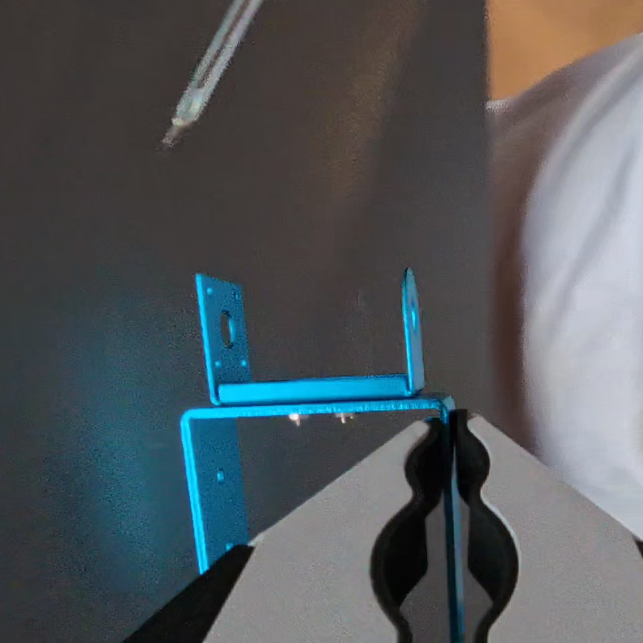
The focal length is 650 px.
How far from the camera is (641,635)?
6.7 cm

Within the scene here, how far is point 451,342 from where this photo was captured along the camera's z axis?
255mm

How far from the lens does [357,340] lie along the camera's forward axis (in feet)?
0.769

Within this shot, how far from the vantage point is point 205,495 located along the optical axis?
145 mm

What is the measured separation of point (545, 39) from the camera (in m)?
1.873

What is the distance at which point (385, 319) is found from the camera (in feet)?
0.792

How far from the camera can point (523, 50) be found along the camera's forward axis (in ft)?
5.970

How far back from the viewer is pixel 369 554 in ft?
0.292

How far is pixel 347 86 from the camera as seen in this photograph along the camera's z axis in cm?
24.7
